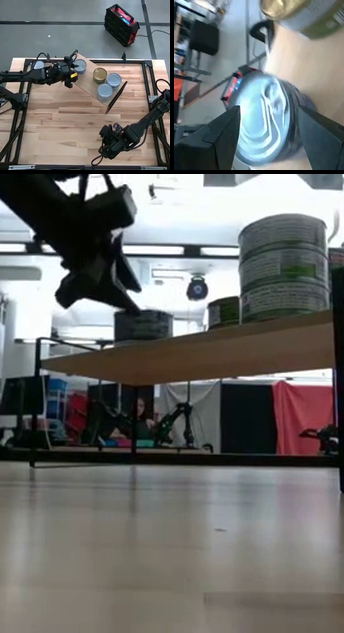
Relative to where the gripper currently aims, the smooth silver-blue-topped round tin at 266,120 lies 0.1in to the left and 0.6in down.
The camera sees the smooth silver-blue-topped round tin at 266,120 at a depth of 5.0in.
